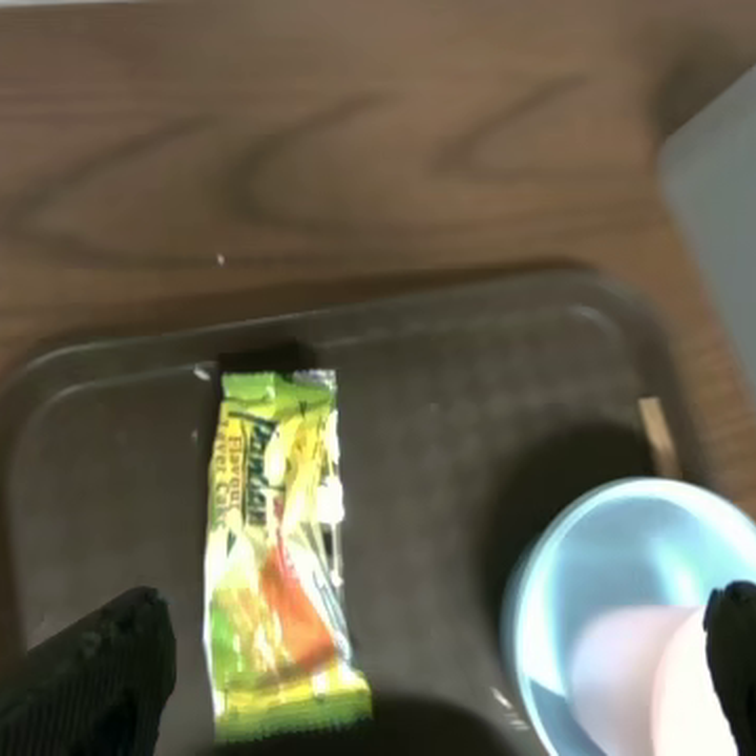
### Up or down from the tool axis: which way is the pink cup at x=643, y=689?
down

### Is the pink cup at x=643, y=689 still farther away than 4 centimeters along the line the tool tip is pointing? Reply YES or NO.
YES

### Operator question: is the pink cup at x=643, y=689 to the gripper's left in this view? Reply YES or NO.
NO

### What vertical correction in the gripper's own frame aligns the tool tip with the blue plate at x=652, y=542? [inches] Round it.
down by 5

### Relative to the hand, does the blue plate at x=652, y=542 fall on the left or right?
right

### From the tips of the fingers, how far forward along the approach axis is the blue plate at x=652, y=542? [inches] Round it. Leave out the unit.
6

